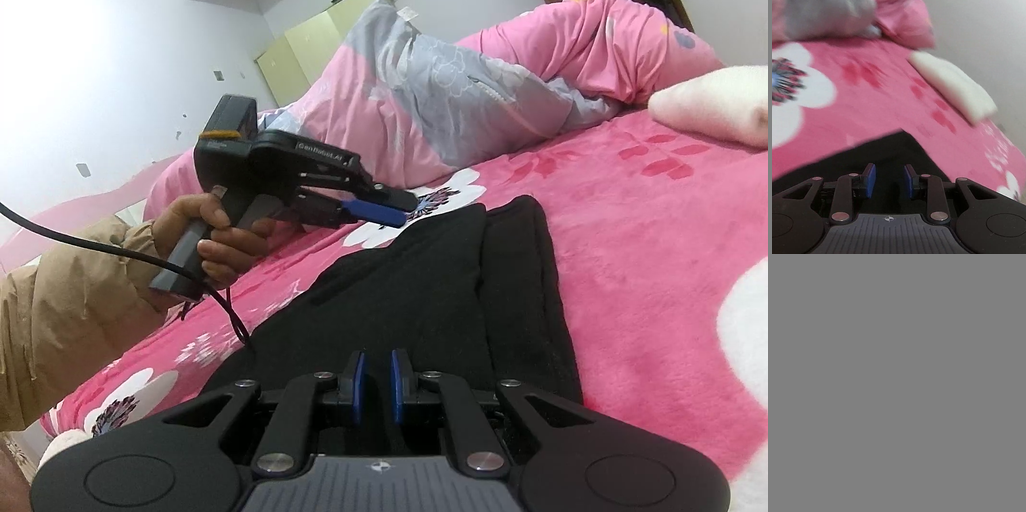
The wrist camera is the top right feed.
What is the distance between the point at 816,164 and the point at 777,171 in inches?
1.85

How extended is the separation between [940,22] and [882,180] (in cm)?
152.9

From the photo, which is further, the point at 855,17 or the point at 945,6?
the point at 945,6

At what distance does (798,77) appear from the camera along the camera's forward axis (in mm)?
239

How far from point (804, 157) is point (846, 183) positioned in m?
0.11

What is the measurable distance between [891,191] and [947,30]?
1.48 metres

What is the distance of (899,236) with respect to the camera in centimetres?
5.1

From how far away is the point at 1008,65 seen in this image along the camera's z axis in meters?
1.00

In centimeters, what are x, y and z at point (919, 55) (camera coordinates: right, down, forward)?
(6.6, -22.7, 49.2)

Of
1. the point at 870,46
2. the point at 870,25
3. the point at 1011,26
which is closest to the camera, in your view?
the point at 870,25

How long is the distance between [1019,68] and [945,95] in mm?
971

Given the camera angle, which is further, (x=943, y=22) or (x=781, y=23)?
(x=943, y=22)

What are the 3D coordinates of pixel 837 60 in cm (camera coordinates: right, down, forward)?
(-13.1, -14.6, 32.6)

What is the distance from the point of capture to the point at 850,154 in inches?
7.66

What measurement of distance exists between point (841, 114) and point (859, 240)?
0.698 feet

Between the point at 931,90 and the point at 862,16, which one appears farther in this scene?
the point at 931,90

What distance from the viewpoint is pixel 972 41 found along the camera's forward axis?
113.8 cm

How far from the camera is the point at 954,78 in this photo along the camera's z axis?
450 mm

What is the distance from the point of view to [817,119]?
8.33 inches

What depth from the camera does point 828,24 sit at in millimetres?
303

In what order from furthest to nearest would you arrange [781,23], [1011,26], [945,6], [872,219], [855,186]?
[945,6] → [1011,26] → [781,23] → [855,186] → [872,219]

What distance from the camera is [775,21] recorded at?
0.21 meters

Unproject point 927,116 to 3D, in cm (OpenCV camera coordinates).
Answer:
(6.1, -2.2, 35.3)
